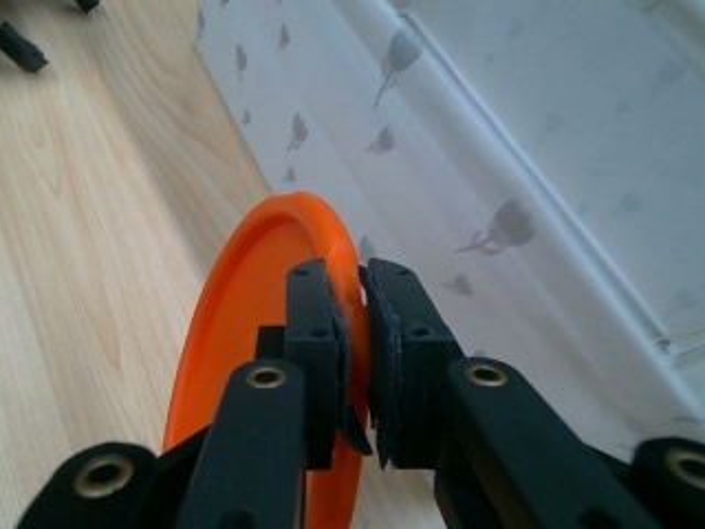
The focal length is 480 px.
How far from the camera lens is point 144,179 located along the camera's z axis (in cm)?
36.1

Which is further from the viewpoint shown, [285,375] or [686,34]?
[686,34]

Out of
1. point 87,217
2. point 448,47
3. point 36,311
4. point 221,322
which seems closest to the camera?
point 221,322

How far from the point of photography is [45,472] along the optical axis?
0.830 ft

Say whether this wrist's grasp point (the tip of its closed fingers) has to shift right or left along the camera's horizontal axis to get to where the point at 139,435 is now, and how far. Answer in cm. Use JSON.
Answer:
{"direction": "left", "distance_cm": 12.6}

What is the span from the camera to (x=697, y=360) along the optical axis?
1.352 ft

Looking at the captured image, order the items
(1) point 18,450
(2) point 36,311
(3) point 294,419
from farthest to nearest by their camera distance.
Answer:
(2) point 36,311, (1) point 18,450, (3) point 294,419

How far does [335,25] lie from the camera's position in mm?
248

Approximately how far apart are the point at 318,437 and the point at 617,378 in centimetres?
14.0

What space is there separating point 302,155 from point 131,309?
0.511 feet

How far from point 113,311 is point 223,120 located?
0.198m

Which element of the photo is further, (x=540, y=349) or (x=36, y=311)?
(x=36, y=311)

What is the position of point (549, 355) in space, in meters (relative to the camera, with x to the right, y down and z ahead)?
(0.078, 0.037, 0.199)

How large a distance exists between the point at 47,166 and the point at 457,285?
0.312 meters

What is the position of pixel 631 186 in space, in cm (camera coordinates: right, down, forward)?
(24.0, -6.8, 43.7)

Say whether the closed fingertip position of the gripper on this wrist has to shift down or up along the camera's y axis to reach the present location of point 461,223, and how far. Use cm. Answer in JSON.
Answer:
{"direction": "up", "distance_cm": 2.4}

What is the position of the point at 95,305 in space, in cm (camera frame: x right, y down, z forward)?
(-17.1, 2.7, 30.5)

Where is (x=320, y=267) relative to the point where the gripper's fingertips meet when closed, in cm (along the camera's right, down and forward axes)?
(-0.6, -0.6, 0.5)

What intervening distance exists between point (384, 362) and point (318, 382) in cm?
1.3

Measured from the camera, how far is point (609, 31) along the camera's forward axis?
1.344ft

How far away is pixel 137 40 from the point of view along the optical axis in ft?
1.404

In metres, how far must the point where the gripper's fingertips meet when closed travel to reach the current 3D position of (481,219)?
0.112

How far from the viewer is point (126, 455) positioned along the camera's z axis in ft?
0.187

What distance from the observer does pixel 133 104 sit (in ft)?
1.287

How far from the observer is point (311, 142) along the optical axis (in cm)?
30.6

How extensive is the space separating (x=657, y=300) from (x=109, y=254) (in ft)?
1.495

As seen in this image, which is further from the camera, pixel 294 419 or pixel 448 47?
pixel 448 47
